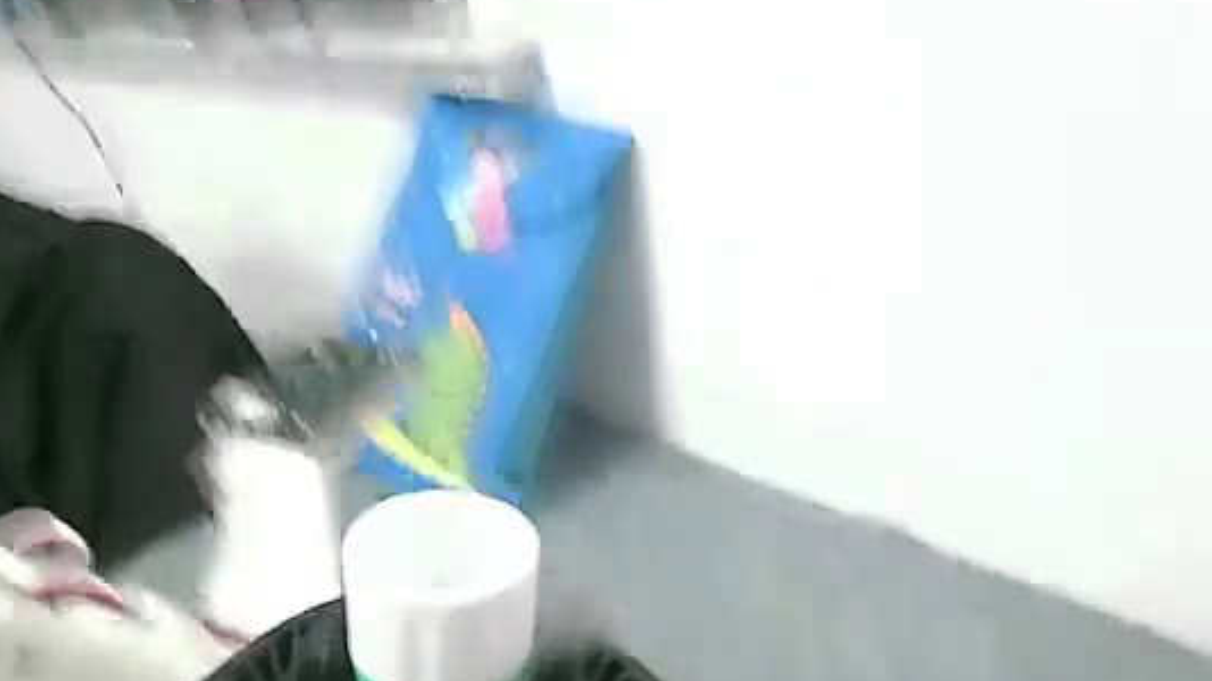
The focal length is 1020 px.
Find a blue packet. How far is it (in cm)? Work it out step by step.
Pixel: (484, 291)
Endpoints: (423, 448), (538, 111)
Apparent size = √((538 - 423)² + (448 - 111)²) = 356 px
True size ≈ 23.7 cm
Distance = focal length · true size / apparent size = 1020 · 23.7 / 356 = 67.9 cm
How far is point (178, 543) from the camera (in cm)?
73.0
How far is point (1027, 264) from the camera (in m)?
0.489
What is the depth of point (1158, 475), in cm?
48.8
